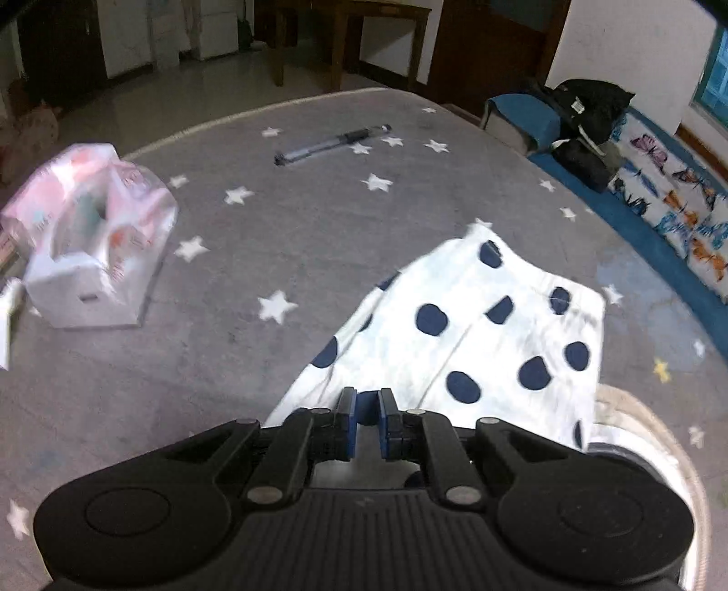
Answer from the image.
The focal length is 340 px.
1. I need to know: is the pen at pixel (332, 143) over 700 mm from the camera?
no
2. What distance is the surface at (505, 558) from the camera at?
Looks like 3.8 cm.
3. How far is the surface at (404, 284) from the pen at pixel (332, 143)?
Looks like 21.5 cm.
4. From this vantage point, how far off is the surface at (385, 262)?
The depth is 23.5 cm.
